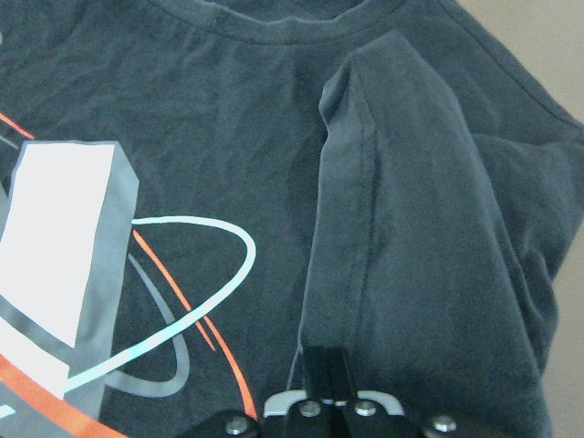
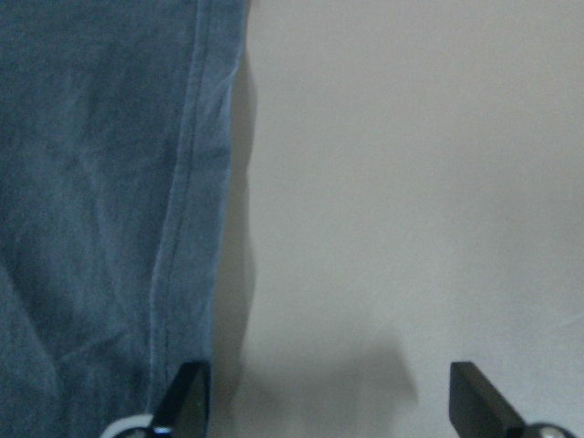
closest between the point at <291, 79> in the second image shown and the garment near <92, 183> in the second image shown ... garment near <92, 183> in the second image shown
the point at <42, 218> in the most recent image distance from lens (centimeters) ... 17.3
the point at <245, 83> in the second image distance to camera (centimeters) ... 20.3
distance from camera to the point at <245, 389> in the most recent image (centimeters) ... 15.3
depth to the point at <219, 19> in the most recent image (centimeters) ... 20.4
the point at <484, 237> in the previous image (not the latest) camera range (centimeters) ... 16.3
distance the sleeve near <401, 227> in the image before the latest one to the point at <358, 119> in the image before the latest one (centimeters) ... 5.2
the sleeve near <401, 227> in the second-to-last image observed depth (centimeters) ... 17.0
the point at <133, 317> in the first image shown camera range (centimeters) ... 16.6
